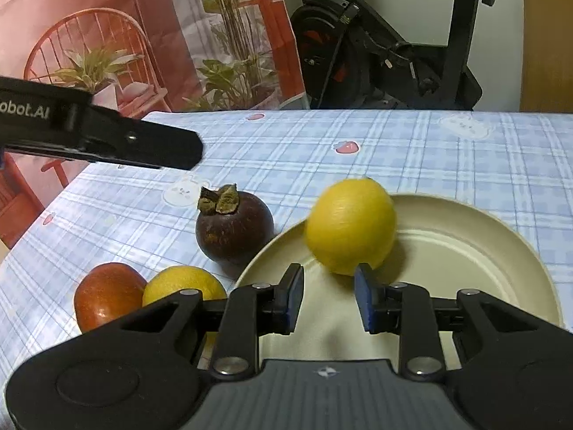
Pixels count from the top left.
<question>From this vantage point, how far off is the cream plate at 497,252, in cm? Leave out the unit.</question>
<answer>19.0</answer>
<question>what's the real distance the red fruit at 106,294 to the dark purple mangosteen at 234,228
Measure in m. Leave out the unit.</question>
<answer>0.106</answer>
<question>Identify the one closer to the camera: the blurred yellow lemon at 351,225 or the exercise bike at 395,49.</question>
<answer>blurred yellow lemon</answer>
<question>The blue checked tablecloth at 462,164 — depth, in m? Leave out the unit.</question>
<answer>0.293</answer>
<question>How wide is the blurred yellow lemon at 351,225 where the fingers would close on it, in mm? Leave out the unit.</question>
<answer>57</answer>
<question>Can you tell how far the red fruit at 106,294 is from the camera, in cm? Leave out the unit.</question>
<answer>18.2</answer>
